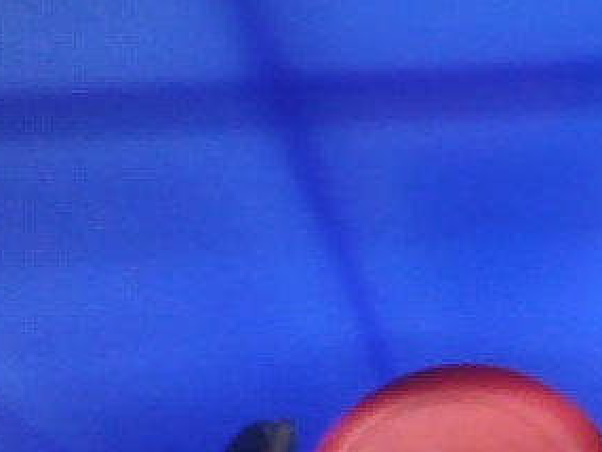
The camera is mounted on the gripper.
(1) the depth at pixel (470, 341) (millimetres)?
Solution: Approximately 137 millimetres.
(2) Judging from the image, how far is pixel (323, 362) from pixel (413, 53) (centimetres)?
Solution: Just about 6.3 centimetres.
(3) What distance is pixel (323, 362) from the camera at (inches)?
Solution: About 5.7 inches.
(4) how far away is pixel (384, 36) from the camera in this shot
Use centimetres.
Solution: Estimated at 9.1 centimetres.
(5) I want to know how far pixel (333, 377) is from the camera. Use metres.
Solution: It's 0.148 metres away.
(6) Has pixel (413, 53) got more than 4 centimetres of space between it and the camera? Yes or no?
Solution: Yes
